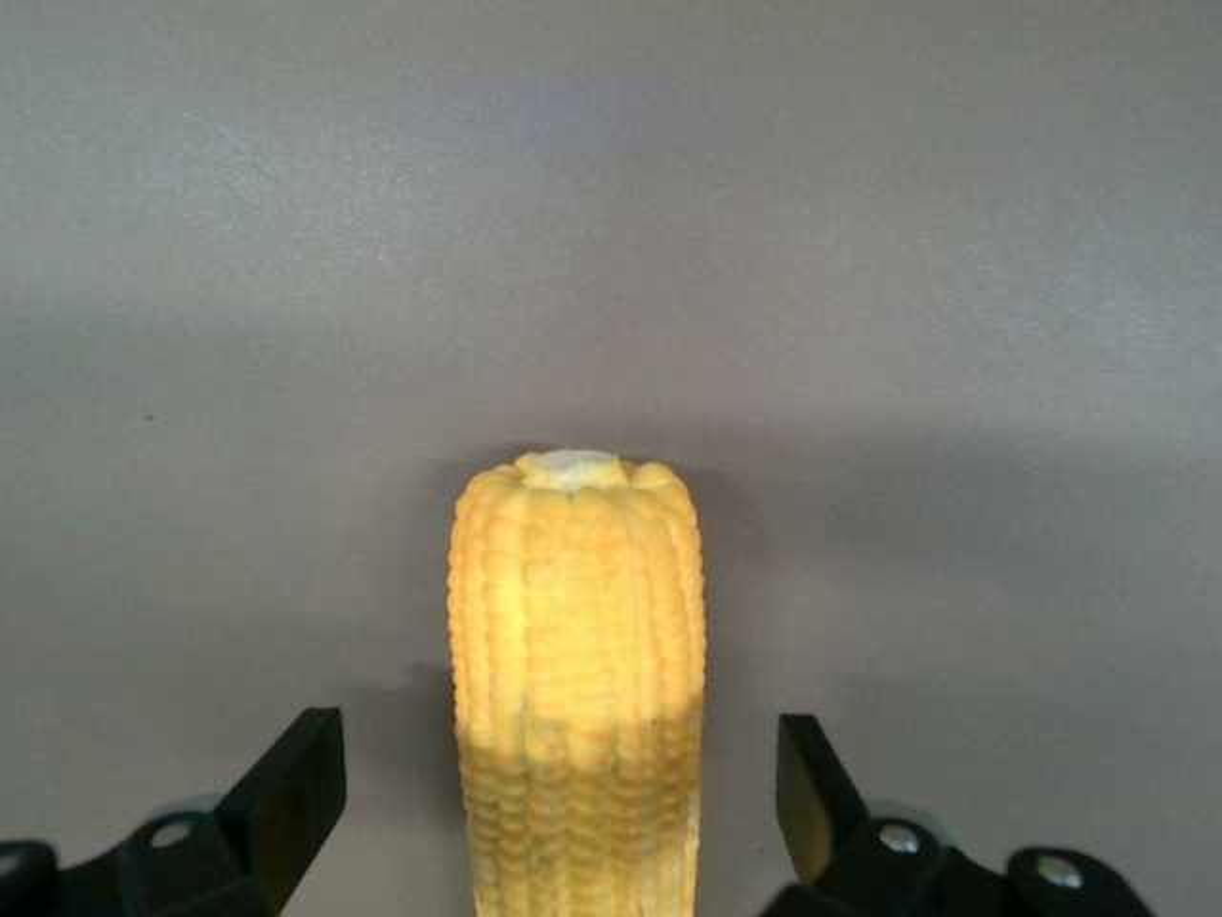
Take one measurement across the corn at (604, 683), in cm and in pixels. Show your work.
True span ≈ 4.7 cm
Endpoints: (455, 683), (703, 683)
Span in the image = 703 − 455 = 248 px
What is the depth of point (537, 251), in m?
0.159
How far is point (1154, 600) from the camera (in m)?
0.170
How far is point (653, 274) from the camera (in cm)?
16.0
